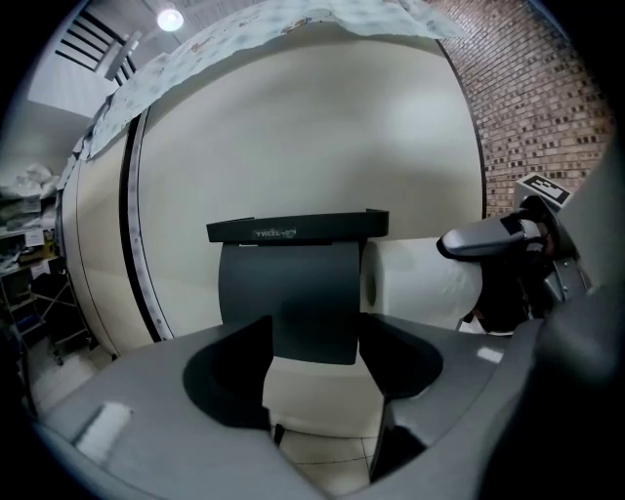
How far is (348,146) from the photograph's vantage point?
0.609ft

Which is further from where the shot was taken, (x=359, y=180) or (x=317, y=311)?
(x=359, y=180)

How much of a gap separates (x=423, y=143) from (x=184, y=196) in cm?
45.9

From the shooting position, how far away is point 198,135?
217mm

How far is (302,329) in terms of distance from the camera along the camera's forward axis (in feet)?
0.345

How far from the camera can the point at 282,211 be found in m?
0.220

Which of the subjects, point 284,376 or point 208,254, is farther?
point 284,376

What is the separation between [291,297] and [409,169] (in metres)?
0.228

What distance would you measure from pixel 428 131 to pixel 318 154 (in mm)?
179

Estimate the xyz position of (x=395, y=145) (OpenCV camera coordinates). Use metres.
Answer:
(0.120, -0.148, 0.173)

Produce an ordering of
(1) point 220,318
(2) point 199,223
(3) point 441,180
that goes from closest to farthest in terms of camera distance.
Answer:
(3) point 441,180
(2) point 199,223
(1) point 220,318

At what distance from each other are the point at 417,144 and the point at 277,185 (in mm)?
223

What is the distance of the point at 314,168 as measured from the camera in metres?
0.200

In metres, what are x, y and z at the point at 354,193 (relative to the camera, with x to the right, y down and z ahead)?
(0.057, -0.076, 0.199)

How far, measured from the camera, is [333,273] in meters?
0.104

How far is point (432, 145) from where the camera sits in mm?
162

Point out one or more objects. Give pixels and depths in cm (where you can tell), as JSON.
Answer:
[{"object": "flat lid", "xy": [298, 229], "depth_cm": 11.2}, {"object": "holder", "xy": [294, 288], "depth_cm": 10.7}, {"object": "roll", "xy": [423, 279]}]

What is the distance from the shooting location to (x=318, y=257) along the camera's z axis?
108 mm
